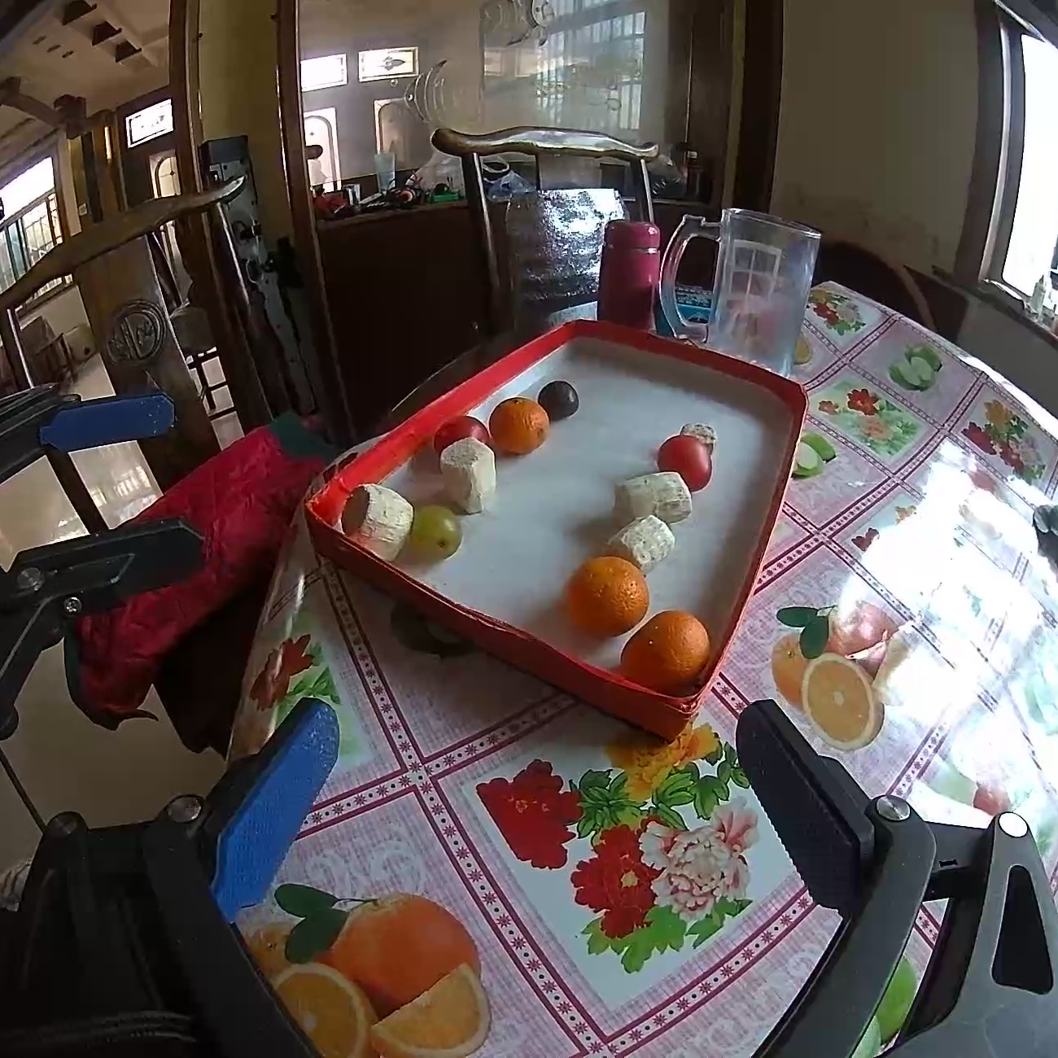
[request] Left or right: which way does the green grape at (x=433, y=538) travel to reach the red-rimmed tray at (x=641, y=383) in this shot?
[reply] right
[request] Would getting the red-rimmed tray at (x=641, y=383) to the green grape involve moving it closer to the camera or farther from the camera?
[reply] closer
[request] Is the green grape narrow enough to fit between gripper fingers opened all the way to 0.01 meters?
[reply] nope
